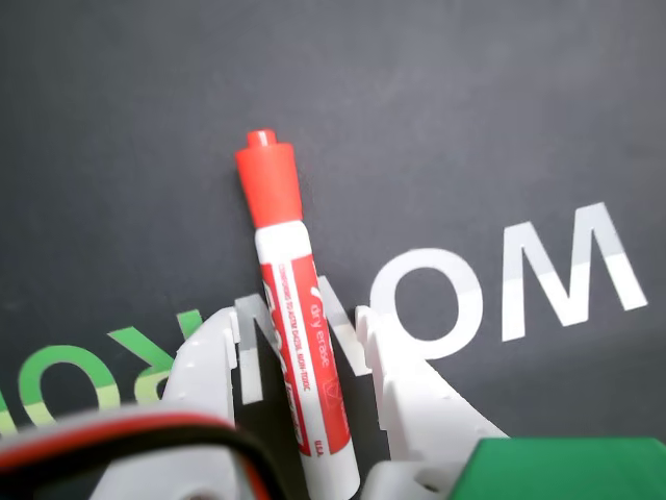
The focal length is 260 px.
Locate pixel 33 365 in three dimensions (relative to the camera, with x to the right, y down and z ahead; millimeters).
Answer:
(-119, 47, 102)

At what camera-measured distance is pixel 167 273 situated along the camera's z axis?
0.098m

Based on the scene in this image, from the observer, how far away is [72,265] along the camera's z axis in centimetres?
9.8

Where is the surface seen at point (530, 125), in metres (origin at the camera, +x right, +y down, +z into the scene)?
(0.075, -0.045, 0.093)

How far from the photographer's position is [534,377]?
0.101 meters

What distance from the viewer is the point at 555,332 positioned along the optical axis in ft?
0.326

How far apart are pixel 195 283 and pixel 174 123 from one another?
0.060 m

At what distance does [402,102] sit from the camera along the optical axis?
9.3cm

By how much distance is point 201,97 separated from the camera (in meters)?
0.093

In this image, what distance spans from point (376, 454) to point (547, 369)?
0.076 metres

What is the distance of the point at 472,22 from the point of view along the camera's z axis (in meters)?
0.090

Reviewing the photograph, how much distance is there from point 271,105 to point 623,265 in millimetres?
147

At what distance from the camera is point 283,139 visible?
0.310ft

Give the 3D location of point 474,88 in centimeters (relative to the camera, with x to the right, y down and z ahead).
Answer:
(5.4, -5.8, 9.2)

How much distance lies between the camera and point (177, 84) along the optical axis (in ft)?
0.304

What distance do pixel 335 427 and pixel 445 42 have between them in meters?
0.141
